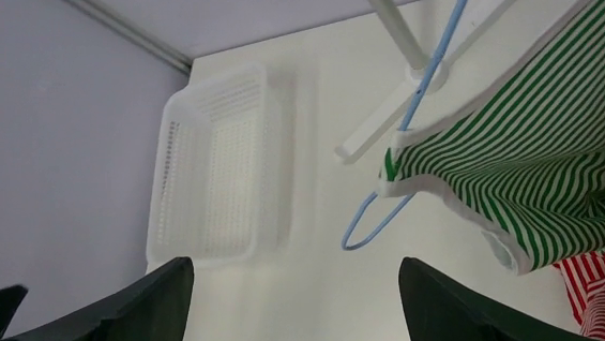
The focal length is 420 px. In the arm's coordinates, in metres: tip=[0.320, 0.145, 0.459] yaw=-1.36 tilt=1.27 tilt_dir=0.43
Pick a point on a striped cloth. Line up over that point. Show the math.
Striped cloth: pixel (570, 105)
Spot straight below the gripper: (513, 329)
Gap right in the picture: about 0.098 m
Gap up in the picture: about 0.122 m
Picture right, in the arm's axes = (cos(yaw), sin(yaw)) = (cos(-1.36), sin(-1.36)) = (0.209, -0.978)
Picture up, in the arm's axes = (-sin(yaw), cos(yaw)) = (0.978, 0.209)
Move = gap right * picture right + gap up * picture up = 0.098 * (0.209, -0.978) + 0.122 * (0.978, 0.209) = (0.140, -0.070) m
New position = tip + move = (0.320, 0.145) + (0.140, -0.070) = (0.460, 0.075) m
Length of the move = sqrt(0.140^2 + (-0.070)^2) = 0.157 m
Lined up already (within 0.02 m)? 0.157 >= 0.02, so no
